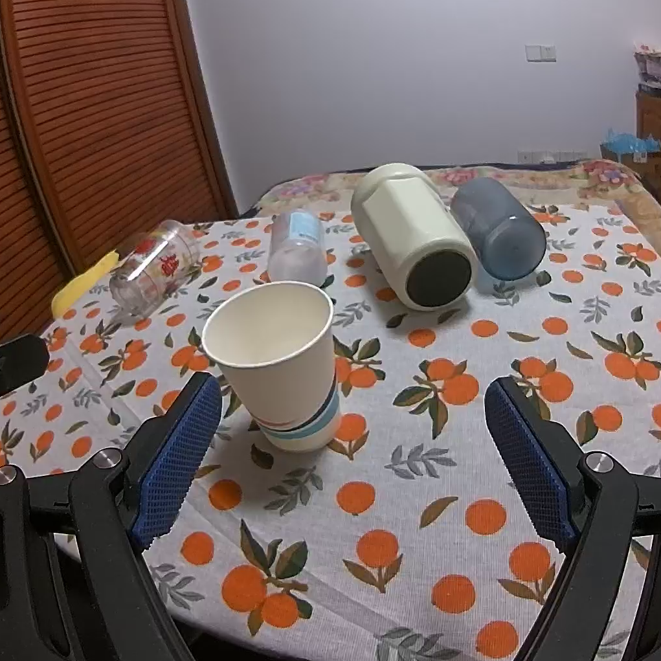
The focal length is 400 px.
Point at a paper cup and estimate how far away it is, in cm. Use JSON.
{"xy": [268, 337], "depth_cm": 22.6}
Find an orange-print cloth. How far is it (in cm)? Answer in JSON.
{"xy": [390, 553], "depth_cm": 15.9}
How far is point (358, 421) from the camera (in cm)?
23.7
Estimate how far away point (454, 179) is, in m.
1.373
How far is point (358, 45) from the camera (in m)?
1.939
